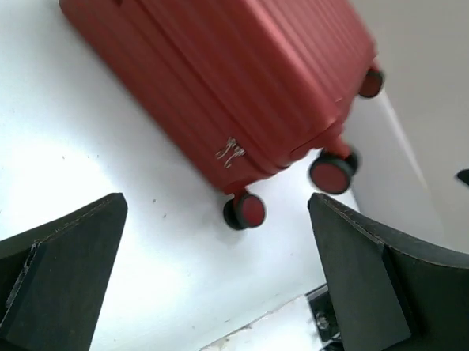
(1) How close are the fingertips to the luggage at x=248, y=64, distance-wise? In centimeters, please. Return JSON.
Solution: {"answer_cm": 24.4}
